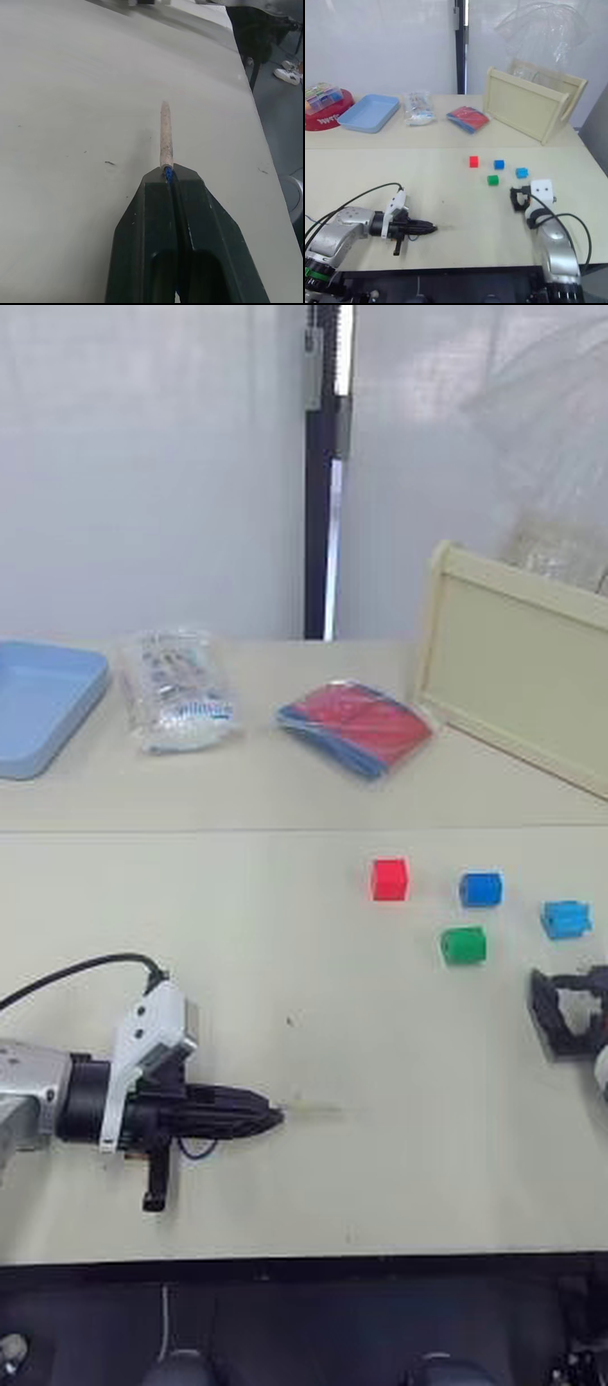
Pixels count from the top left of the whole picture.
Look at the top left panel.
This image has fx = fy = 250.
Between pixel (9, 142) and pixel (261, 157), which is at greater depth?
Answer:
pixel (261, 157)
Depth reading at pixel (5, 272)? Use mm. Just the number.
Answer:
80
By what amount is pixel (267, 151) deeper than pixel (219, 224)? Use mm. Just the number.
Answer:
108
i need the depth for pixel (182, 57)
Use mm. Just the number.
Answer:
230
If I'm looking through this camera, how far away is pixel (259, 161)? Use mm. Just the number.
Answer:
163
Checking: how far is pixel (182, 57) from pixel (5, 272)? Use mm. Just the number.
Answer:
212
